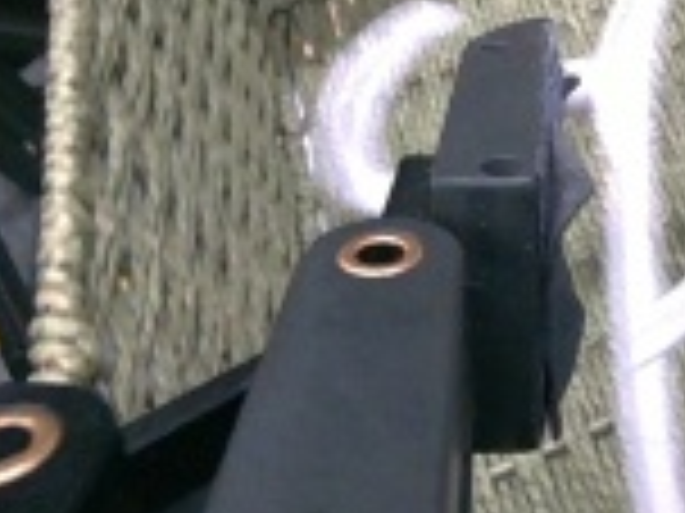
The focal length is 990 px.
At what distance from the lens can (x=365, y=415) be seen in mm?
65

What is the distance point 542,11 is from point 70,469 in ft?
0.86

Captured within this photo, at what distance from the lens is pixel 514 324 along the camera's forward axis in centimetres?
8.7

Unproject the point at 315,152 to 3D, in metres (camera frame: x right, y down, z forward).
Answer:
(-0.007, -0.033, 0.315)

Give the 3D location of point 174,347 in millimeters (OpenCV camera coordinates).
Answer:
(-33, 18, 219)

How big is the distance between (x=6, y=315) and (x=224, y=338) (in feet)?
3.43

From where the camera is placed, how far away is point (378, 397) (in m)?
0.07

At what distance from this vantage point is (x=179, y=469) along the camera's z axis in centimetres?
7.9

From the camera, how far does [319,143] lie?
31.6cm

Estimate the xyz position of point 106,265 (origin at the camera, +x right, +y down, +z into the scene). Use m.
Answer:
(-0.042, 0.001, 0.201)

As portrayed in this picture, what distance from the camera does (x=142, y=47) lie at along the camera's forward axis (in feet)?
0.78

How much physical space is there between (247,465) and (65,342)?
0.418 ft

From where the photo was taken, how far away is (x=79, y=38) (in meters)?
0.21

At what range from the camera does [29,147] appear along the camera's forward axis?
1249 millimetres

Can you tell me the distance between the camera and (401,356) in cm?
7.0
